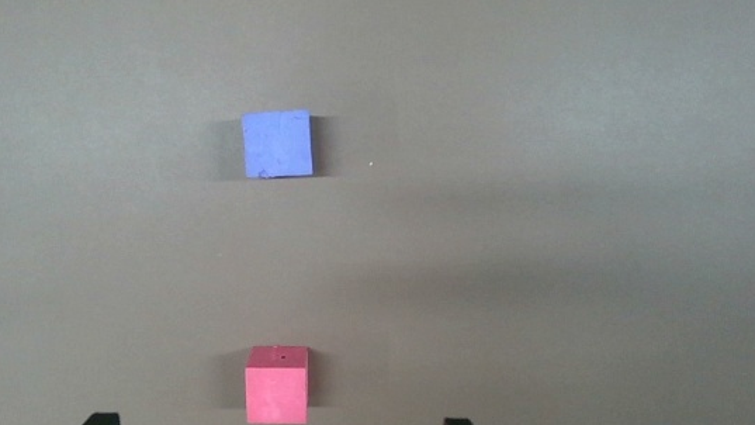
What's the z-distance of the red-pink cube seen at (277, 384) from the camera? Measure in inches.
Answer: ~21.2in
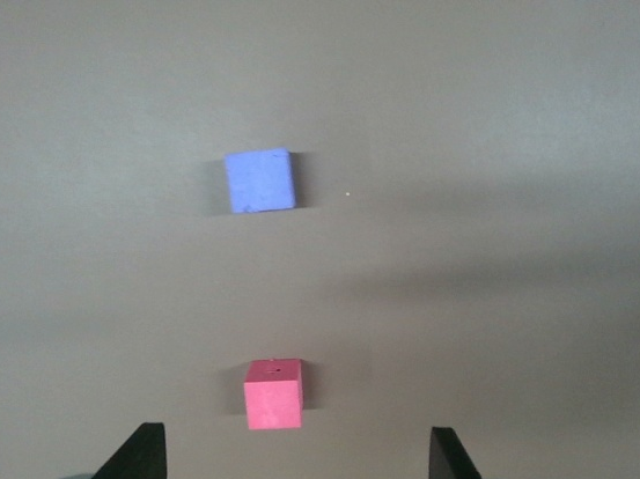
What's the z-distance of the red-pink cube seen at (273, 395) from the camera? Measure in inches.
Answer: ~19.7in
